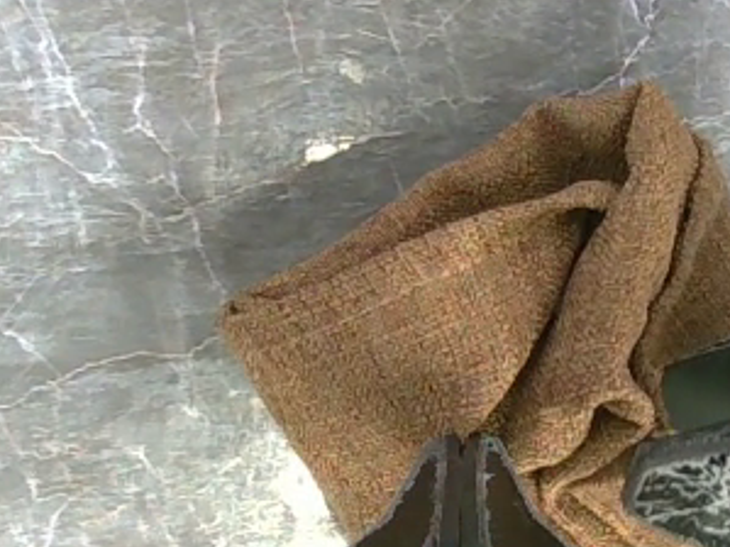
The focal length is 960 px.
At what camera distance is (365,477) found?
0.510 feet

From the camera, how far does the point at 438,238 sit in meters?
0.148

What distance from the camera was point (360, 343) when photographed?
0.482 feet

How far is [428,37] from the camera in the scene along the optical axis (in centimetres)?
17.3

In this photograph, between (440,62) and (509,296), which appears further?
(440,62)

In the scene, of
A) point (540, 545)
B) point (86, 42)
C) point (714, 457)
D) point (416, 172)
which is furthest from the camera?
point (416, 172)

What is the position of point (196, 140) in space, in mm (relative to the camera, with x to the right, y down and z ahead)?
(-28, -22, 166)

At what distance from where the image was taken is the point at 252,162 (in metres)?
0.169

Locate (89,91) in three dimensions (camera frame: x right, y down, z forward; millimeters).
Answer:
(-43, -28, 159)

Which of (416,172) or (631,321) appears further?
(416,172)

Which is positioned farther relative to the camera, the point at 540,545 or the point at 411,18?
the point at 411,18

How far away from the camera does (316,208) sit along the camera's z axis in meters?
0.174

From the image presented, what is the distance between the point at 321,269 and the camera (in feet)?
0.538

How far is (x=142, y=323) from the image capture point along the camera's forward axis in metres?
0.170

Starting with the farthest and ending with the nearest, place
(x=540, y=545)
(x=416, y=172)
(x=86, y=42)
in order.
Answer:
(x=416, y=172), (x=86, y=42), (x=540, y=545)

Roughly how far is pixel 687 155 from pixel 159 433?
0.105 metres

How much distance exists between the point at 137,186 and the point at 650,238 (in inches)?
3.33

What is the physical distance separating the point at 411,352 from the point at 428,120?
5.0cm

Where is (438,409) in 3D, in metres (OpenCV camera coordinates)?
(0.012, 0.021, 0.148)

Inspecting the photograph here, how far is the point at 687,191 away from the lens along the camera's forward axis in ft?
0.526

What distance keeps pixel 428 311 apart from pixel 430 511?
0.139 ft

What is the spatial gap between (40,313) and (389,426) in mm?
61

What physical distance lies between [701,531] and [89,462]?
0.345 ft
